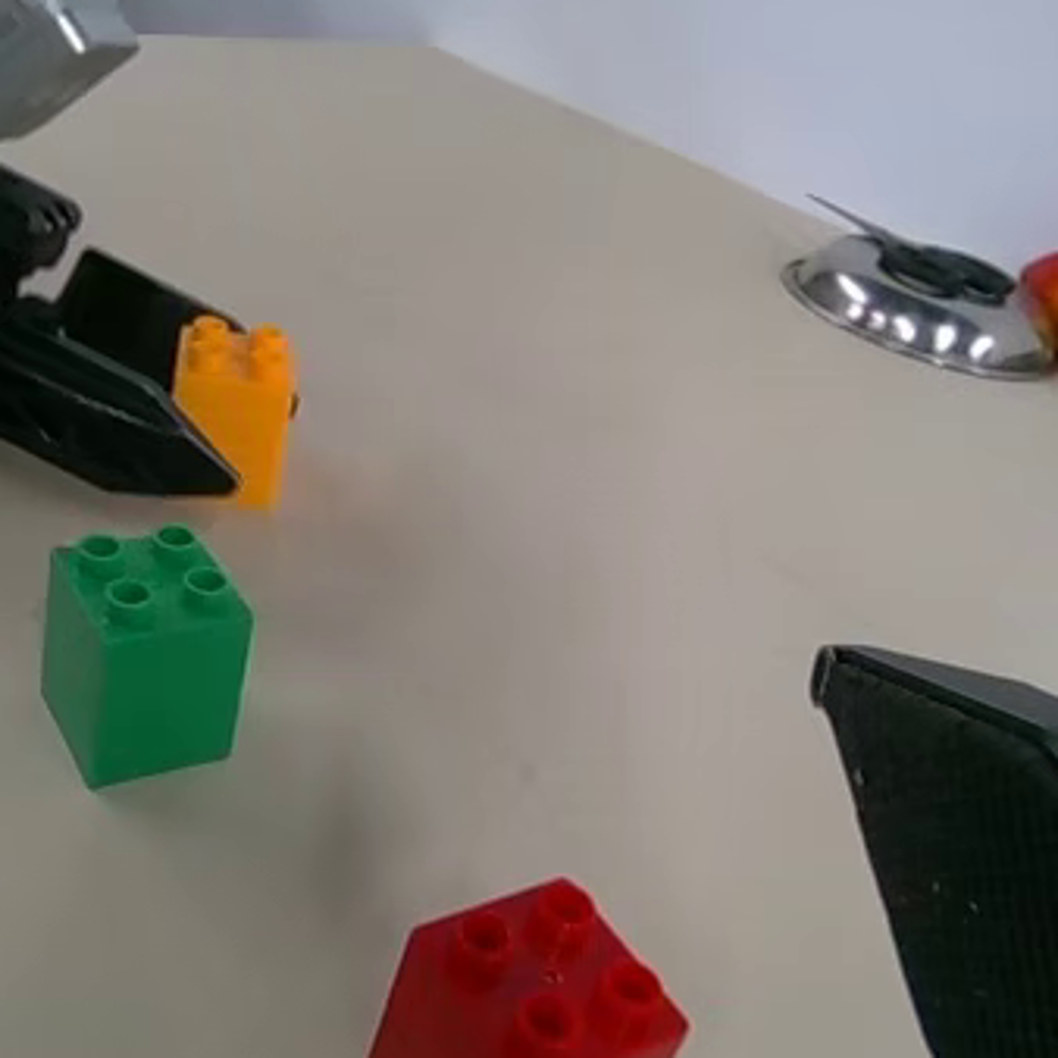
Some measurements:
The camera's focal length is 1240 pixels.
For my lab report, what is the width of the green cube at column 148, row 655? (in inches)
Approx. 1.7 in
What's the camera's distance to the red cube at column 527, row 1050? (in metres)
Approx. 0.172 m
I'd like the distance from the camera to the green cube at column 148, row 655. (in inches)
Approx. 9.2 in
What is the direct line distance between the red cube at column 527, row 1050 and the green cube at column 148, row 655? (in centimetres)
Approx. 10.2 cm
